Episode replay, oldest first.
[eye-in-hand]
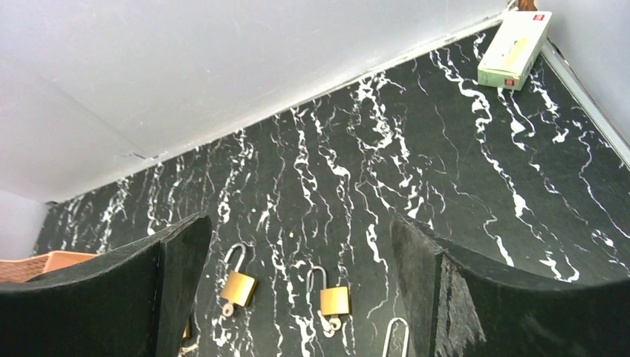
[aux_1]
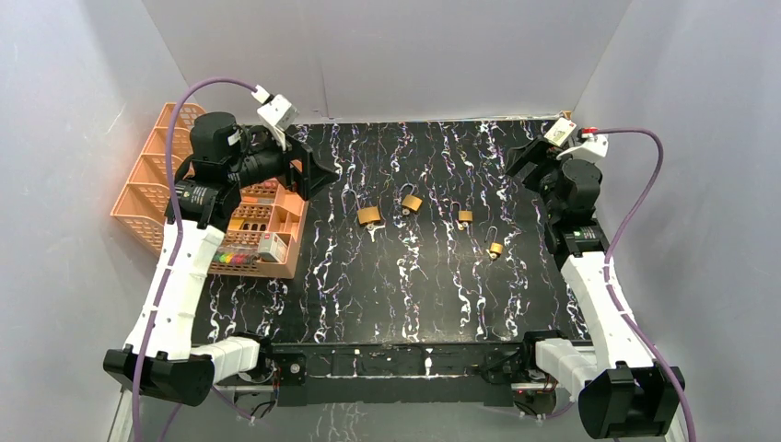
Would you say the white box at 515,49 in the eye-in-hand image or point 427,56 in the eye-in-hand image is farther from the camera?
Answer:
Point 427,56 in the eye-in-hand image.
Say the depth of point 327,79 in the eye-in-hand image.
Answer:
0.594 meters.
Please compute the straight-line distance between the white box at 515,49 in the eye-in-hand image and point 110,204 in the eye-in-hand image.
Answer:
0.818 meters.
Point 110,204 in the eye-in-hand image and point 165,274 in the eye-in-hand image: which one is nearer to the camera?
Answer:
Point 165,274 in the eye-in-hand image.
